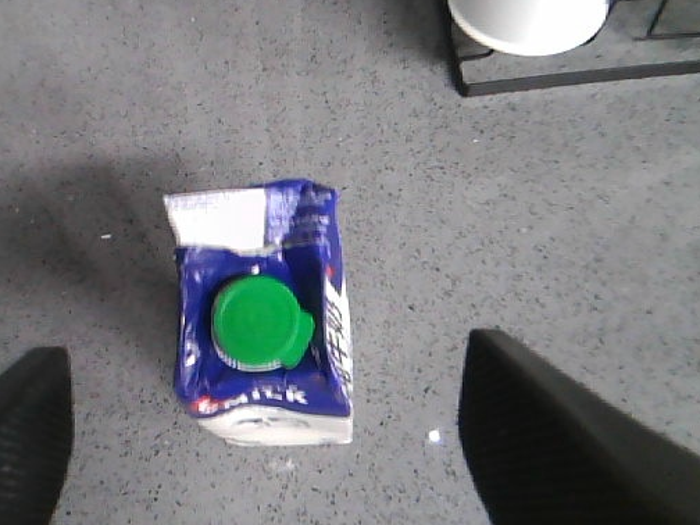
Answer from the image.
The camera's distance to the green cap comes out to 23.3 cm.
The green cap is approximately 3.5 cm in width.
